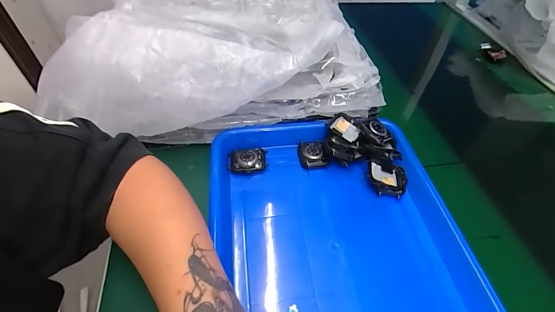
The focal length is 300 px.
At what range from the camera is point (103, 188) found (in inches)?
9.90

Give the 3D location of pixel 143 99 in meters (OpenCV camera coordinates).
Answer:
(-0.144, -0.061, 0.336)

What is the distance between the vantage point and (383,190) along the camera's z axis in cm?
34.5

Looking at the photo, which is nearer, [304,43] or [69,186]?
[69,186]

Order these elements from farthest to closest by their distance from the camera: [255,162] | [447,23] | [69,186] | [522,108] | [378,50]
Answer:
[378,50]
[447,23]
[522,108]
[255,162]
[69,186]

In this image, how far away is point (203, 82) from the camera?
1.096ft

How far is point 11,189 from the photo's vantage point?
8.65 inches

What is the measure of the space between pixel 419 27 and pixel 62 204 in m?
0.903

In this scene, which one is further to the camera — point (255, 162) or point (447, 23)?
point (447, 23)

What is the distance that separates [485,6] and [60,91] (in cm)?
86.2

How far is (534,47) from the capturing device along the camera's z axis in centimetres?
56.8

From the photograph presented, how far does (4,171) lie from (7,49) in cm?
108.1

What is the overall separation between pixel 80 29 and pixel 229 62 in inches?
6.44

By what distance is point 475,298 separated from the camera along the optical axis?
0.273m

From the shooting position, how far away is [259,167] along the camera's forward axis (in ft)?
1.224

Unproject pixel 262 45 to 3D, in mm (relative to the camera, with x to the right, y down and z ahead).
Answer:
(-17, -126, 346)

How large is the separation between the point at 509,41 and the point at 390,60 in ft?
1.025

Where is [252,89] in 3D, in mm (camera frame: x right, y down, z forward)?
(-26, -73, 333)

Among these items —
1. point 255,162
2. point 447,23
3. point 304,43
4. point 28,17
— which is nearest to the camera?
point 304,43

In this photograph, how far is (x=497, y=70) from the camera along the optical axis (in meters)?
0.591

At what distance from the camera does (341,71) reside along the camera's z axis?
1.245 feet

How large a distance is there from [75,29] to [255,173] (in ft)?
0.828

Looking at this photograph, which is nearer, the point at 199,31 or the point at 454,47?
the point at 199,31
